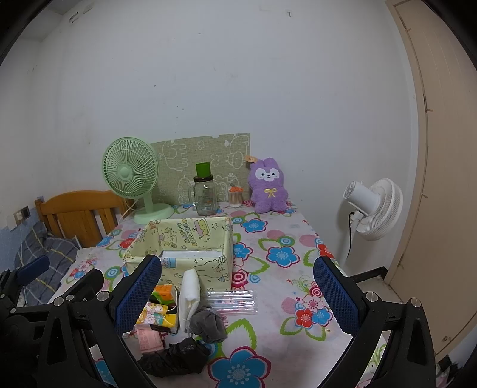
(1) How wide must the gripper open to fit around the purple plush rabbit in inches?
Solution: 4.6
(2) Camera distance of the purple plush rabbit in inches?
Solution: 25.8
